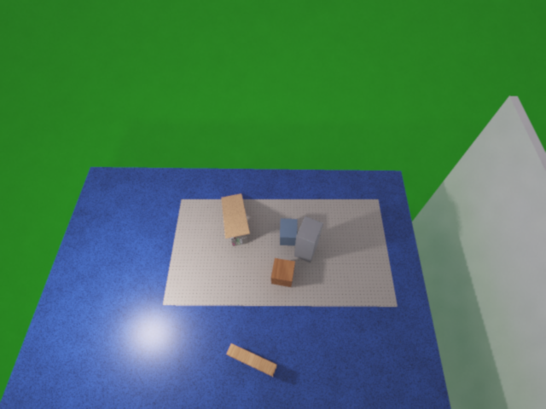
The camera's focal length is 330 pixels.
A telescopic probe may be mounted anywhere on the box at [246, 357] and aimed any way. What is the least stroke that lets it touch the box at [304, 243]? 28.8 cm
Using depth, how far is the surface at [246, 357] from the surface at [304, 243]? 31.4 cm
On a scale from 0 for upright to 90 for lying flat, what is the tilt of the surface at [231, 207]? 62°
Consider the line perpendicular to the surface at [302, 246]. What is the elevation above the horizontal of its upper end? 0°
